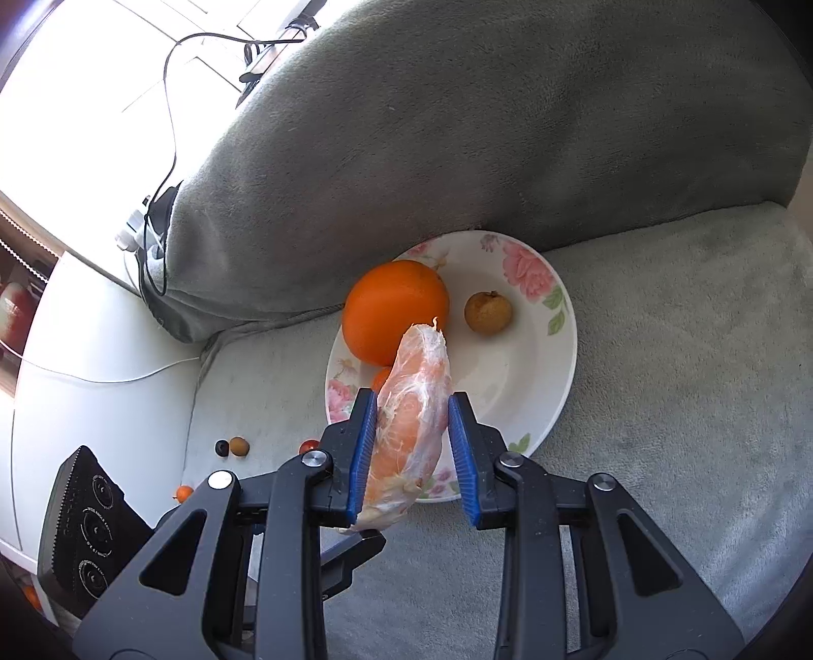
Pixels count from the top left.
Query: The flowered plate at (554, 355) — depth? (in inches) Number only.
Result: 5.8
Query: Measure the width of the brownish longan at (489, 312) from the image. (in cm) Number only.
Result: 3.1
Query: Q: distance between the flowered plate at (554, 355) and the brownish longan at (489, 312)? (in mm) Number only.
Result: 48
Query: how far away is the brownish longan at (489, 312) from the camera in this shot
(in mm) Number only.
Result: 180
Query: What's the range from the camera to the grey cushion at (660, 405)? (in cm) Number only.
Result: 11.9
